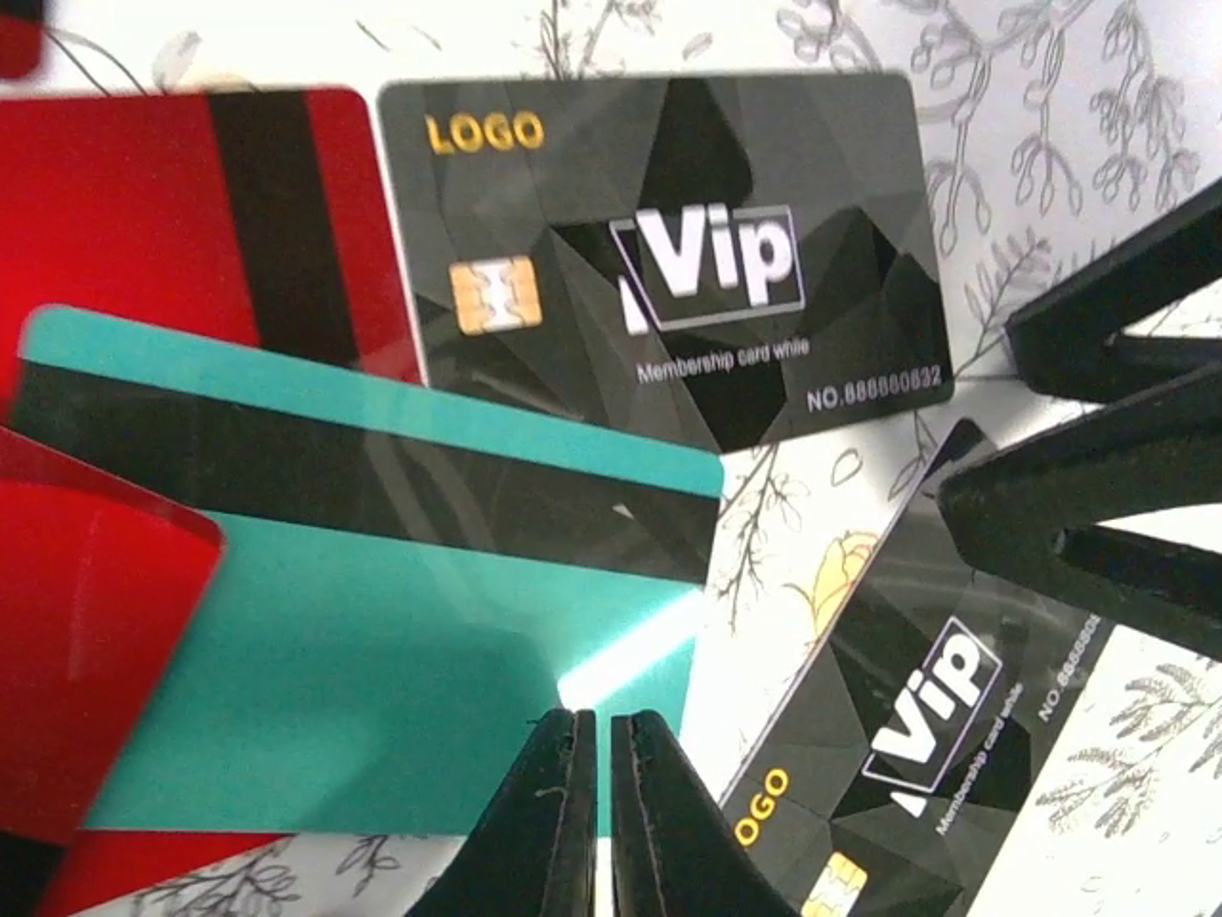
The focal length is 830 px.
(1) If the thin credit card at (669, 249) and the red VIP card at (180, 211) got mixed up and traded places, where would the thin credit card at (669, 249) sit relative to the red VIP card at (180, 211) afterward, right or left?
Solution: left
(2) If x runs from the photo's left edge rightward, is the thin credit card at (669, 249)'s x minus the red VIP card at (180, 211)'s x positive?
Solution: yes
